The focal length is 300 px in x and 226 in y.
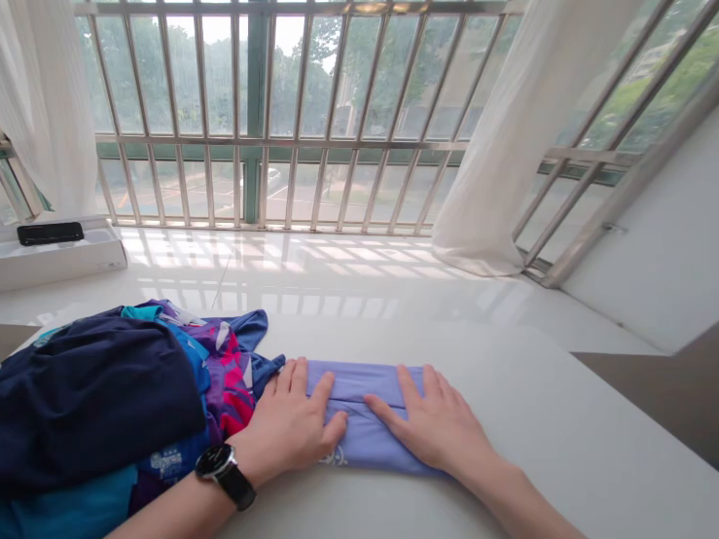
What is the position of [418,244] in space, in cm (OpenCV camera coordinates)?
(19.2, -12.3, 121.5)

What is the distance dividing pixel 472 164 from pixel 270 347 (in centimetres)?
148.9

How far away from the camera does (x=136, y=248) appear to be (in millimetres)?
1039

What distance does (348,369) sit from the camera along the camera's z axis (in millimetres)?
471

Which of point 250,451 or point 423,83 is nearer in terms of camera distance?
point 250,451

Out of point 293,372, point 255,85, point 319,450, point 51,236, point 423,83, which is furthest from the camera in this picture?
point 423,83

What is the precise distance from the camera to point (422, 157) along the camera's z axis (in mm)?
1126

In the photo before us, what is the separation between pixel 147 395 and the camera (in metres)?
0.276

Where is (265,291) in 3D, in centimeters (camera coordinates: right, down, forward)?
(-45.3, 14.5, 142.9)

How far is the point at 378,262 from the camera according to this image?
1.035 meters

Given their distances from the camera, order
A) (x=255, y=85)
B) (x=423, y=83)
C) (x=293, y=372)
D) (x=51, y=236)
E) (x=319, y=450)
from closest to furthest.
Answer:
(x=319, y=450), (x=293, y=372), (x=51, y=236), (x=255, y=85), (x=423, y=83)

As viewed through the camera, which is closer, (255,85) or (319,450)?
(319,450)

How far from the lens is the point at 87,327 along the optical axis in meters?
0.304

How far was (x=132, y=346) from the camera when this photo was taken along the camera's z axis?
0.976ft

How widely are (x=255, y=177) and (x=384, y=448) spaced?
1057 millimetres

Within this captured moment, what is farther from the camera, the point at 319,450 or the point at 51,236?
the point at 51,236

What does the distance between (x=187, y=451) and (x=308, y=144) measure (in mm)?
1041

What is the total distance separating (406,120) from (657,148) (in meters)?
0.543

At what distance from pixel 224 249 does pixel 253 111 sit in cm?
67.2

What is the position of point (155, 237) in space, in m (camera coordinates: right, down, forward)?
(-0.826, -0.171, 1.054)

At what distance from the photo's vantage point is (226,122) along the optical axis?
915mm

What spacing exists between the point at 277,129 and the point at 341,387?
0.975 m

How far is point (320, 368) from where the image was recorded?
1.498 ft
